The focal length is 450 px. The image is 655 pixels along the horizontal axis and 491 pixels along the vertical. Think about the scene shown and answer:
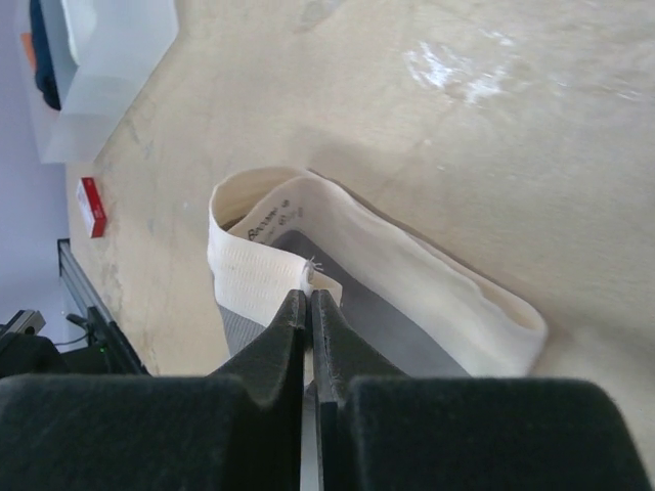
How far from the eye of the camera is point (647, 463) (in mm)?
137

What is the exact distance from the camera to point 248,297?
168mm

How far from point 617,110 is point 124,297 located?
51.8 cm

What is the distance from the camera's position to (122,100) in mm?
402

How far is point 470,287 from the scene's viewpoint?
17.0cm

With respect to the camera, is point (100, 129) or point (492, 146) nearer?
point (492, 146)

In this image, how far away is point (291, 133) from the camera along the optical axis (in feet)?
0.803

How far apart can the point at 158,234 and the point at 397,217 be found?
11.29 inches

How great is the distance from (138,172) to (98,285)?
0.254 m

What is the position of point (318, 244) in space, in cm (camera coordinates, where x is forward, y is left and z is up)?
(22.8, 0.5, 0.0)

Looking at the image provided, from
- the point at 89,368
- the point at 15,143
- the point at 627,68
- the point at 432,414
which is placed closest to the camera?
the point at 432,414

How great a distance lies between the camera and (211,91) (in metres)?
0.302

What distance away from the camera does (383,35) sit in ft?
0.623

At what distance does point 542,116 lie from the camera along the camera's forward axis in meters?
0.147

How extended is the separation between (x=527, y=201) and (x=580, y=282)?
0.104 ft

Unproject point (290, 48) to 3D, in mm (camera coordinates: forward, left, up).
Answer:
(236, 20, 104)

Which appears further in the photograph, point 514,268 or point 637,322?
point 514,268

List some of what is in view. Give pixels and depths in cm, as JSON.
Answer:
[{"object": "beige waistband", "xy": [364, 266], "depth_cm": 21.1}]
